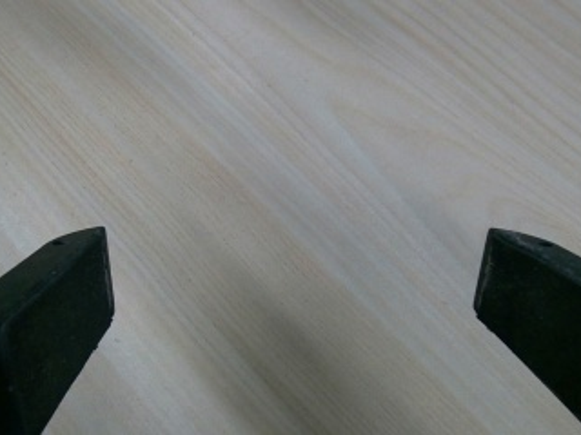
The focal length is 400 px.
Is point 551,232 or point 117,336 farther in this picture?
point 551,232

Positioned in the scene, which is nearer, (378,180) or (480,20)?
(378,180)

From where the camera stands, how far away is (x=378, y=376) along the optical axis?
0.473 ft

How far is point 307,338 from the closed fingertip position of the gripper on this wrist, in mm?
50

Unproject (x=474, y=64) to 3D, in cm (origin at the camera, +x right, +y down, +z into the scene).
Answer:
(8.1, -6.8, 18.1)

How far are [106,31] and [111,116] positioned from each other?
0.043m

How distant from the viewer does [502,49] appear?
0.184 m

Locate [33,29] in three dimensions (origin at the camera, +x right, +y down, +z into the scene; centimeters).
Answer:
(-11.5, -8.5, 16.7)

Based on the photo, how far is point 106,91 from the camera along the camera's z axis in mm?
163

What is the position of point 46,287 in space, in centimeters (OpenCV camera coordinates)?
(-4.1, 1.2, 6.4)

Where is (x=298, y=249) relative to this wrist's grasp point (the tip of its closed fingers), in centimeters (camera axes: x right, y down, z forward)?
(0.3, 0.6, 4.0)

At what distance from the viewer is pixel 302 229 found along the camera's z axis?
6.11 inches

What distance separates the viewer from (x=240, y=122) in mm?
164

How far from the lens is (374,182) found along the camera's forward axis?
16.3 centimetres

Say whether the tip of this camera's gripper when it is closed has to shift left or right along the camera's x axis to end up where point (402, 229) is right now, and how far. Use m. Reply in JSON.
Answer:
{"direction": "right", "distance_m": 0.044}

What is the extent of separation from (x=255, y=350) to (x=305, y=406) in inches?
1.03

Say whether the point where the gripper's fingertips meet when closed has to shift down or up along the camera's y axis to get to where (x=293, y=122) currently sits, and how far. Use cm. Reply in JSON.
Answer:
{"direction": "up", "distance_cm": 4.6}

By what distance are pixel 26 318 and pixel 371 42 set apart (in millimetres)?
172

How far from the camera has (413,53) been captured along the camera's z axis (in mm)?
179

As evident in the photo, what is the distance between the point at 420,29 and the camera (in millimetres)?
183

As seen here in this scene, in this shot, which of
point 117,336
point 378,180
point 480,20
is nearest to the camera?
point 117,336

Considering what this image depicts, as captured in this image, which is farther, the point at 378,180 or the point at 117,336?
the point at 378,180

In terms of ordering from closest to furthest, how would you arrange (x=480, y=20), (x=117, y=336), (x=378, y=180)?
(x=117, y=336)
(x=378, y=180)
(x=480, y=20)

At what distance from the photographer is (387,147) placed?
0.548 feet

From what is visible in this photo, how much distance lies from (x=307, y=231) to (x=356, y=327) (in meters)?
0.040

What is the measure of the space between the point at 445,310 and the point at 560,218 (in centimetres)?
6.2

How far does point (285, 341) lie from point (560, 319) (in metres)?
0.089
